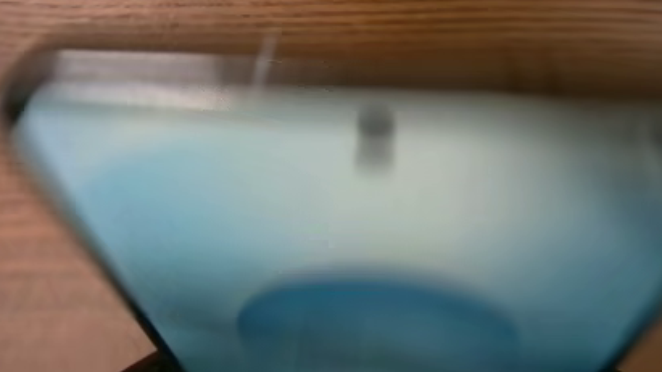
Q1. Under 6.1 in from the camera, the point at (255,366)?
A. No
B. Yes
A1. B. Yes

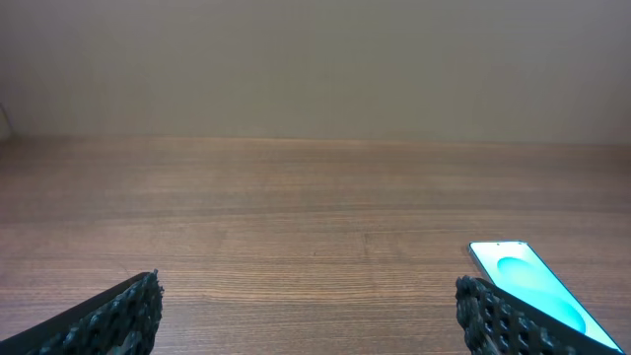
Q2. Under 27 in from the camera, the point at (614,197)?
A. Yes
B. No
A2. A. Yes

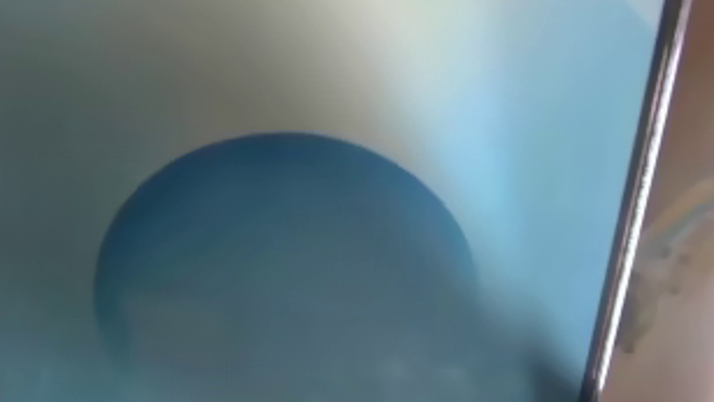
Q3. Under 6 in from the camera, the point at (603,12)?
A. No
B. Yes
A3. B. Yes

